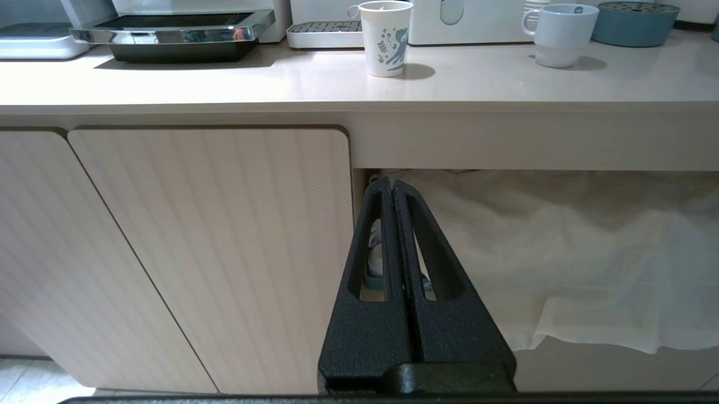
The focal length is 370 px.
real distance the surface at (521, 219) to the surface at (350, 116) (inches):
17.7
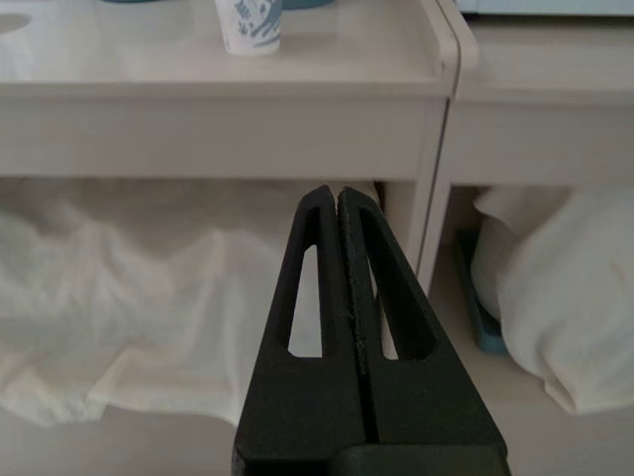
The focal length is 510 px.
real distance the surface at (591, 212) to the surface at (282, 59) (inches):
16.9
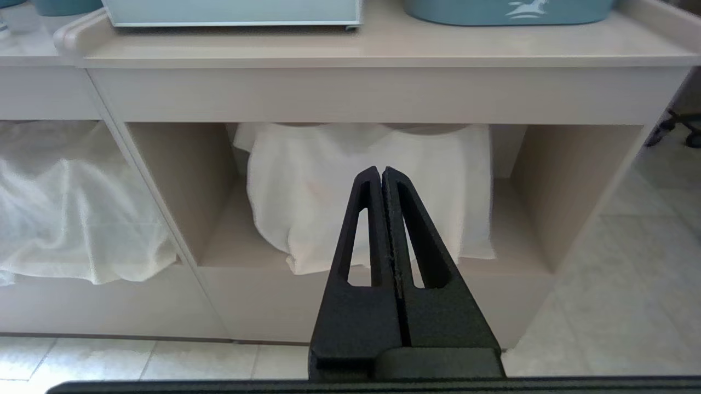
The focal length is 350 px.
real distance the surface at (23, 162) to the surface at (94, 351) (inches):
24.5
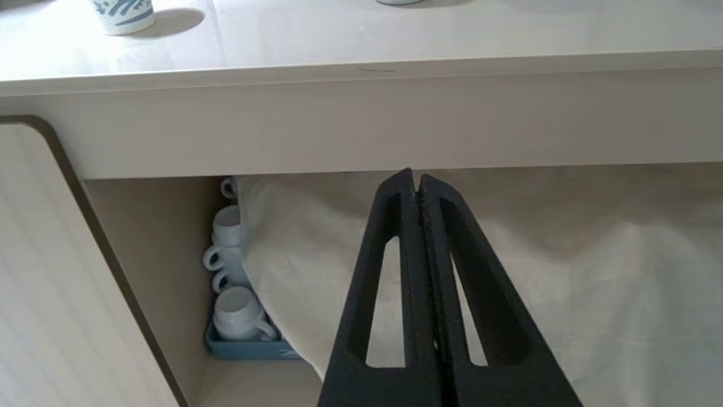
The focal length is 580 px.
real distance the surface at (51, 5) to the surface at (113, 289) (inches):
12.3
